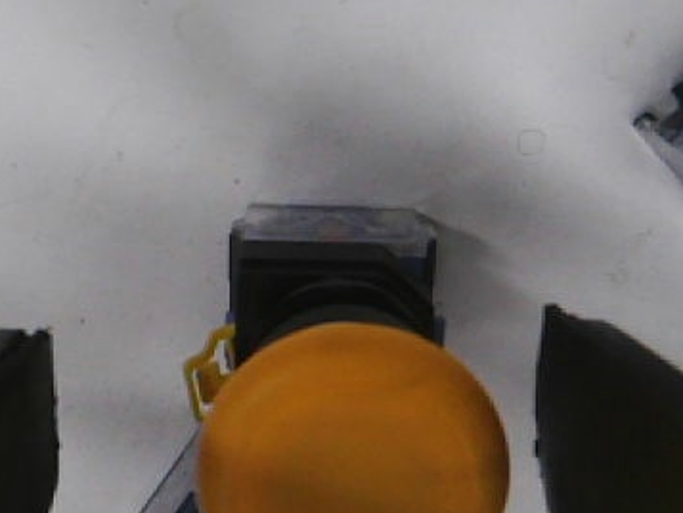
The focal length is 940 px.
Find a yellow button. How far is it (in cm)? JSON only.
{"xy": [354, 460], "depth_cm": 11.2}
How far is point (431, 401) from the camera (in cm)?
11.1
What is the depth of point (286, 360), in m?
0.113
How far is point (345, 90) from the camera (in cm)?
17.9
